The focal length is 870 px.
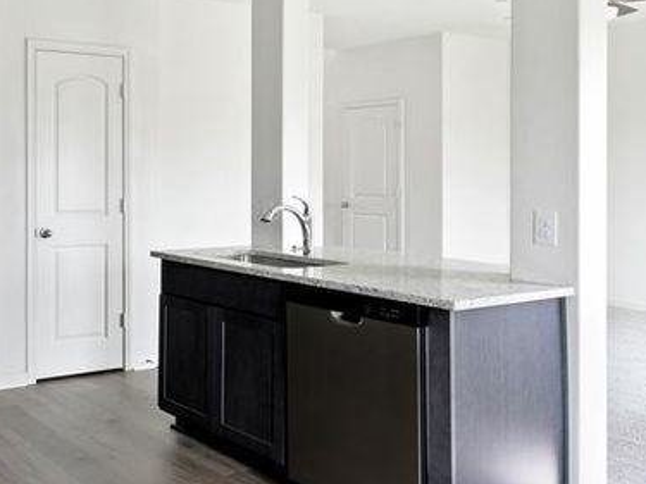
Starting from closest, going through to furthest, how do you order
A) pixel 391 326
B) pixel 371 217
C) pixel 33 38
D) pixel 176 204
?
pixel 391 326 → pixel 33 38 → pixel 176 204 → pixel 371 217

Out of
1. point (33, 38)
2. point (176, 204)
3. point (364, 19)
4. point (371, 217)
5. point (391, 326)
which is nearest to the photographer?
point (391, 326)

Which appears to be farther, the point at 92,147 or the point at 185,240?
the point at 185,240

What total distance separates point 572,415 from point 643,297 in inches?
216

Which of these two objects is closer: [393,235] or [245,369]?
[245,369]

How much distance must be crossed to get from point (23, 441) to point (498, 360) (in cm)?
228

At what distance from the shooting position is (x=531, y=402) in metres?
3.01

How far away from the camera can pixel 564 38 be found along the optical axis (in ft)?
9.95

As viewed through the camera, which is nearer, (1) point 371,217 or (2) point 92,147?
(2) point 92,147

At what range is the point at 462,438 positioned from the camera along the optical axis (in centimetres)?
281

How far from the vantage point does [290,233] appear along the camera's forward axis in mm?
4376

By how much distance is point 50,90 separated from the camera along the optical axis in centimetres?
495

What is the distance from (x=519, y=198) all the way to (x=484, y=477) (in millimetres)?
978

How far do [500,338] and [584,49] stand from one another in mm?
1004

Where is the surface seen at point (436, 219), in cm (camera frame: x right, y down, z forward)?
(106, -23, 847)

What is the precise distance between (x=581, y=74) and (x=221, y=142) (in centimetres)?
395

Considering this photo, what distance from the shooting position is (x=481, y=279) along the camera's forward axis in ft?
10.4

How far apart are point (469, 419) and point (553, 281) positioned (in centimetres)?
60

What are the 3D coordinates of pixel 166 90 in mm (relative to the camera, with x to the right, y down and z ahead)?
(-1151, -1113, 6259)

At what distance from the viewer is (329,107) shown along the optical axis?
31.0ft

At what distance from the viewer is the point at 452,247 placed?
8556 millimetres

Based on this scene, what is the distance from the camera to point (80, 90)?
5080mm

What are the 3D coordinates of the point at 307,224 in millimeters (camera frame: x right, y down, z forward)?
(-78, -83, 4065)
